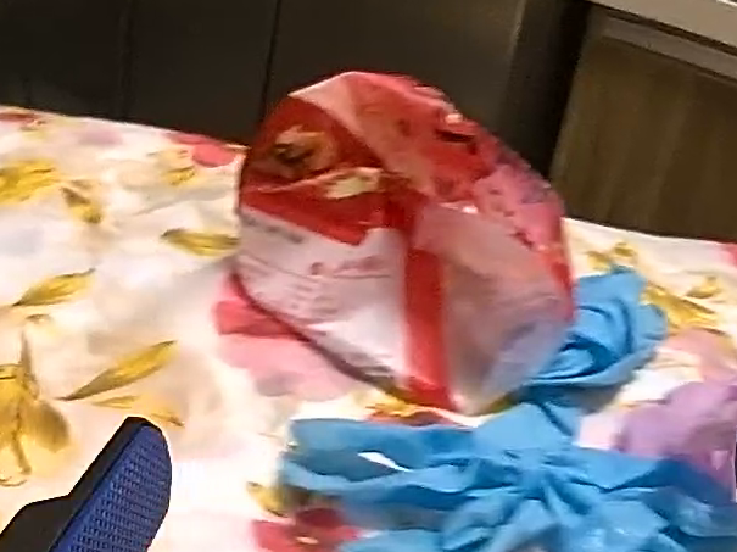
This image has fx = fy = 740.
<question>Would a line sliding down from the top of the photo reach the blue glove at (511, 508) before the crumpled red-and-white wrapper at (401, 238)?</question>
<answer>no</answer>
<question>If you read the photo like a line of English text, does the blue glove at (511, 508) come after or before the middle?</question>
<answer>after</answer>
